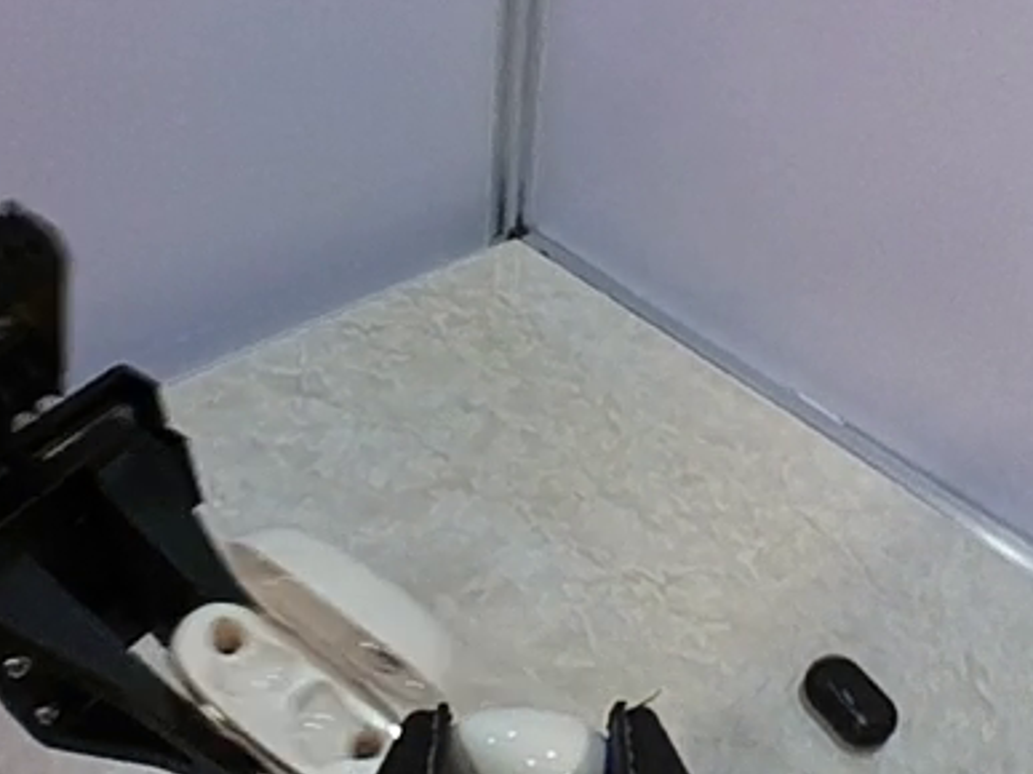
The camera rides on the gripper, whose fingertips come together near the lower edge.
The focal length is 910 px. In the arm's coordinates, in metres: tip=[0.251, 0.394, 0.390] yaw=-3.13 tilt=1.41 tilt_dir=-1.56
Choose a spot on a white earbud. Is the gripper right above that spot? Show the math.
White earbud: at (527, 764)
Where the gripper would land: (526, 748)
Error right in the picture ≈ 0.000 m
Error up in the picture ≈ -0.006 m
Picture right, in the arm's axes = (cos(yaw), sin(yaw)) = (cos(-3.13), sin(-3.13)) = (-1.000, -0.012)
Picture up, in the arm's axes = (-sin(yaw), cos(yaw)) = (0.012, -1.000)
Move = error right * picture right + error up * picture up = 0.000 * (-1.000, -0.012) + (-0.006) * (0.012, -1.000) = (0.000, 0.006) m
Target = tip + move = (0.251, 0.394) + (0.000, 0.006) = (0.251, 0.400) m
Distance to move = sqrt(0.000^2 + 0.006^2) = 0.006 m
Lined up (within 0.02 m)? 0.006 < 0.02, so yes
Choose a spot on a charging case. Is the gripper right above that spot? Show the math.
Charging case: at (308, 676)
Where the gripper would land: (526, 748)
Error right in the picture ≈ -0.040 m
Error up in the picture ≈ 0.040 m
Picture right, in the arm's axes = (cos(yaw), sin(yaw)) = (cos(-3.13), sin(-3.13)) = (-1.000, -0.012)
Picture up, in the arm's axes = (-sin(yaw), cos(yaw)) = (0.012, -1.000)
Move = error right * picture right + error up * picture up = -0.040 * (-1.000, -0.012) + 0.040 * (0.012, -1.000) = (0.040, -0.040) m
Target = tip + move = (0.251, 0.394) + (0.040, -0.040) = (0.291, 0.354) m
Distance to move = sqrt(0.040^2 + (-0.040)^2) = 0.057 m
Lined up (within 0.02 m)? 0.057 >= 0.02, so no
